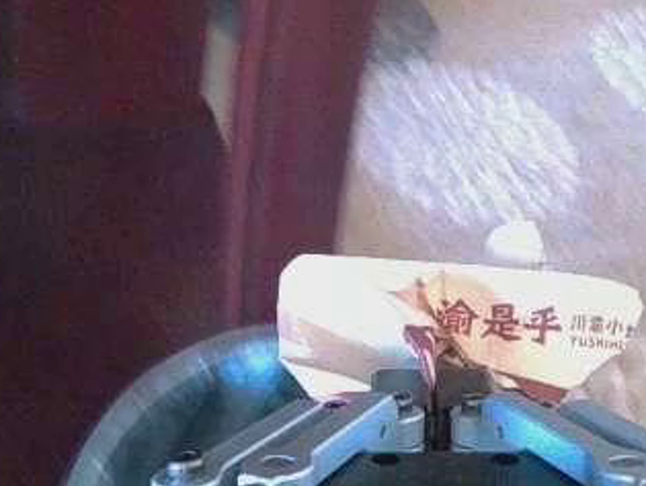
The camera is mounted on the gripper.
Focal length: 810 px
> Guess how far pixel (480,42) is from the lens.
1.234 m
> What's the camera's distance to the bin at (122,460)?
0.400 m
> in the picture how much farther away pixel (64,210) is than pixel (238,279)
0.250 m
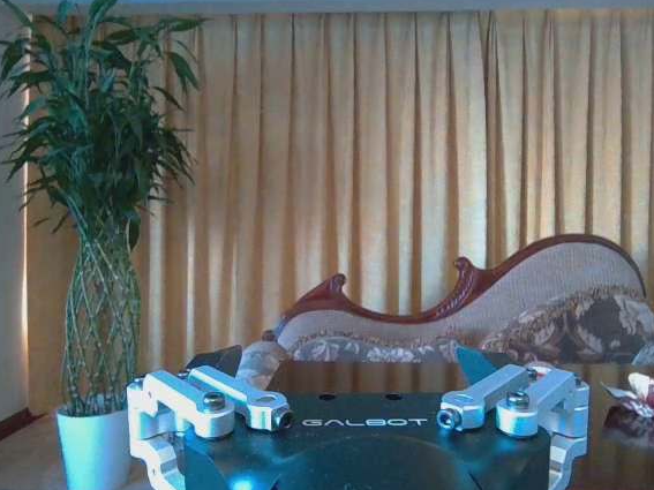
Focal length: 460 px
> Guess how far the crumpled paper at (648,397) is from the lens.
0.608 m
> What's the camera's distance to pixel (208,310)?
2.613 m
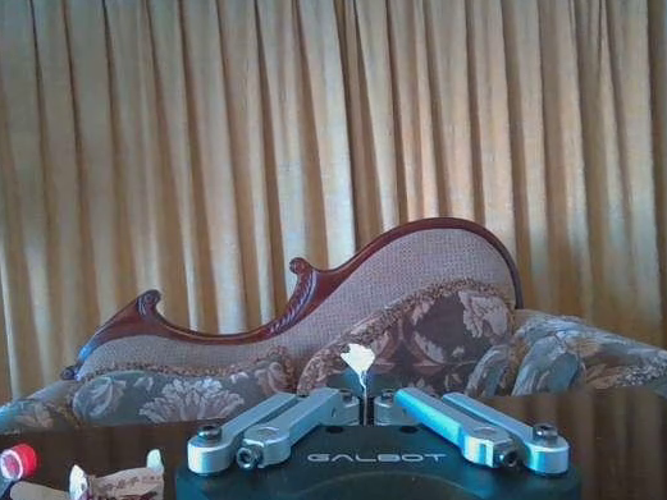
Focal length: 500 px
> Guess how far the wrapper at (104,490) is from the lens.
0.446 m
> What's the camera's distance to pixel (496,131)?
2.411 m
